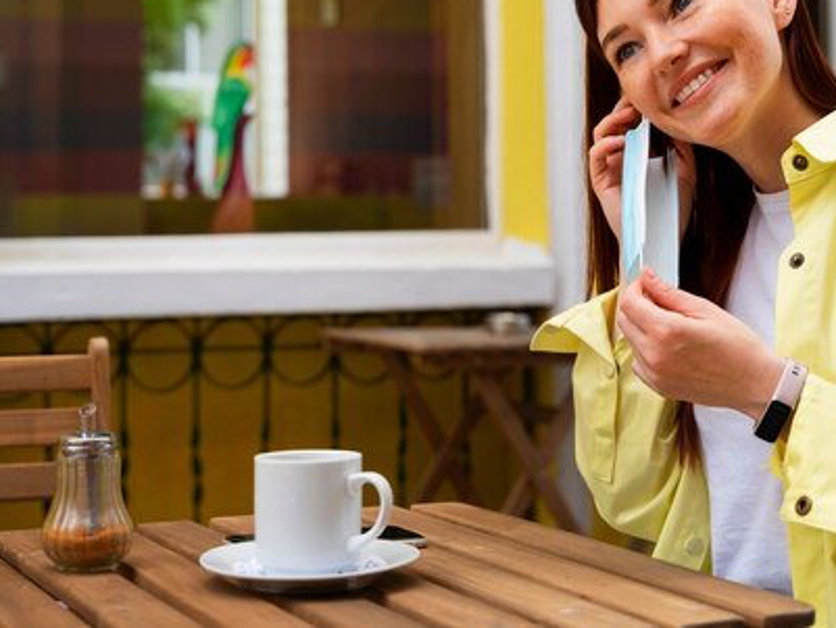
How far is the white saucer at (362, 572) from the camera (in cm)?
179.1
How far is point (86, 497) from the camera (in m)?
1.934
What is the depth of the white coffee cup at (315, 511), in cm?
179.5
